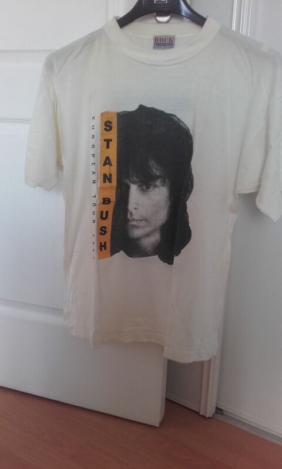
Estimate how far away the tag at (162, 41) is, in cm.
75.0
